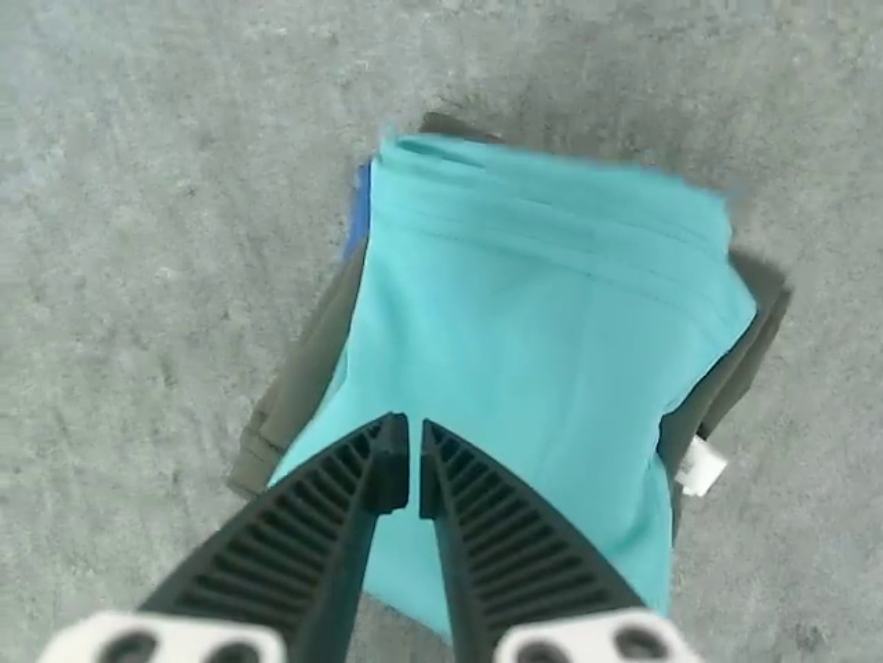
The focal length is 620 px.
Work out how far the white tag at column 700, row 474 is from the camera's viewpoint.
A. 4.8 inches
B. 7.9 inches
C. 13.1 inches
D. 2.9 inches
B
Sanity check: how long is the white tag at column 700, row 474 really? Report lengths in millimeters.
18 millimeters.
